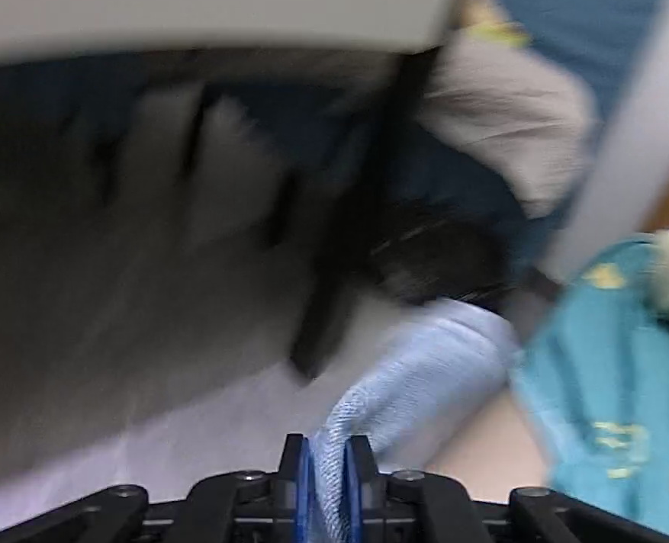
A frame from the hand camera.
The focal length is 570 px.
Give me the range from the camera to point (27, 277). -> 86.9 cm
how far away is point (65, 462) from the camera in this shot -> 64.2 cm
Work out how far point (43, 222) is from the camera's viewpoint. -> 98.8 cm
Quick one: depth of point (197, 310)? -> 93.3 cm
